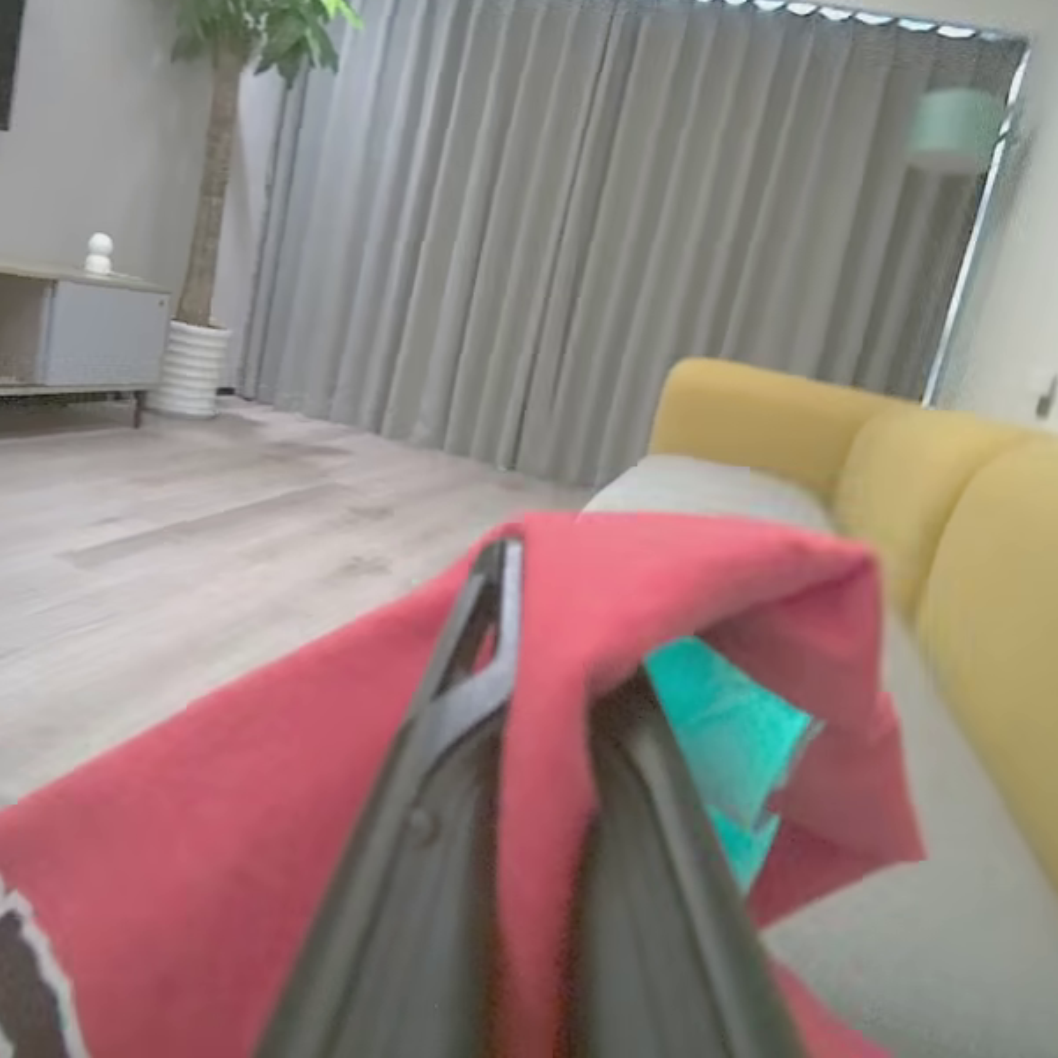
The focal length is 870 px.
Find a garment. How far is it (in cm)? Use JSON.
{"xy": [90, 932], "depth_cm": 12.0}
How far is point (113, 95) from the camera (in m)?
2.933
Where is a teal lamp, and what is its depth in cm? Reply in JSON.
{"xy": [958, 113], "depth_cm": 273.8}
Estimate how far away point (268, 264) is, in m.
3.960
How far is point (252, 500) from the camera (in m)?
2.447
